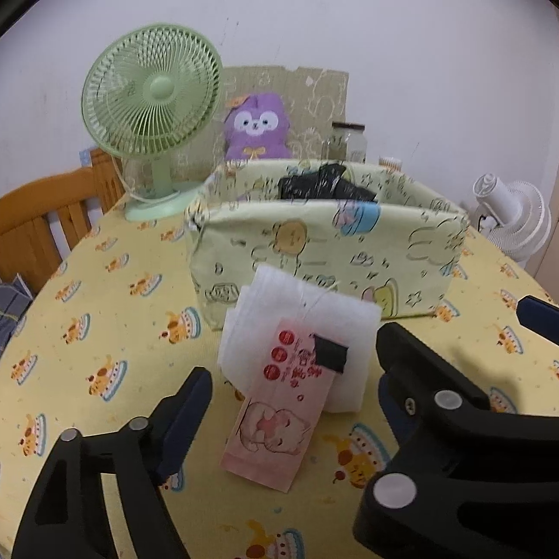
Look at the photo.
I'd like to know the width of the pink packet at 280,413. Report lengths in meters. 0.039
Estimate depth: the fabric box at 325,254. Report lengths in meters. 0.159
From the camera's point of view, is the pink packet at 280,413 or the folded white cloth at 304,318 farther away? folded white cloth
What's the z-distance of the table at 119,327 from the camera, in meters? 0.196
